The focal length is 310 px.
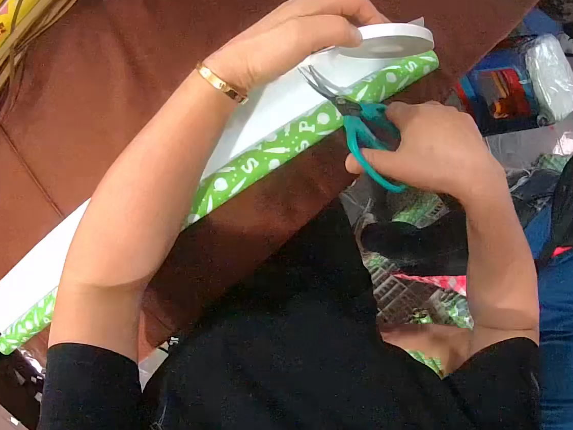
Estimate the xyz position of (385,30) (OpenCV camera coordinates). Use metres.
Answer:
(0.073, -0.129, 0.184)

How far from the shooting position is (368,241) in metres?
1.18

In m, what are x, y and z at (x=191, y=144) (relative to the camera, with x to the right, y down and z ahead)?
(-0.067, -0.051, 0.211)

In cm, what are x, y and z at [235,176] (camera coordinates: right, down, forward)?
(-4.8, -3.6, 28.7)

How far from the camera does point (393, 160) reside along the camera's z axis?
0.25 meters

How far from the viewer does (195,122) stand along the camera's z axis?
0.20 m

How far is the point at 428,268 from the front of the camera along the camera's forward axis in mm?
1233

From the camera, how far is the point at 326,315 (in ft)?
1.30

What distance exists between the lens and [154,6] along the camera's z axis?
0.27 meters

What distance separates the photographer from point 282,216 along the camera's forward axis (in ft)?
1.09

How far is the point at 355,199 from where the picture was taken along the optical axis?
115.4cm

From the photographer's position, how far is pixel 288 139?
0.29 m
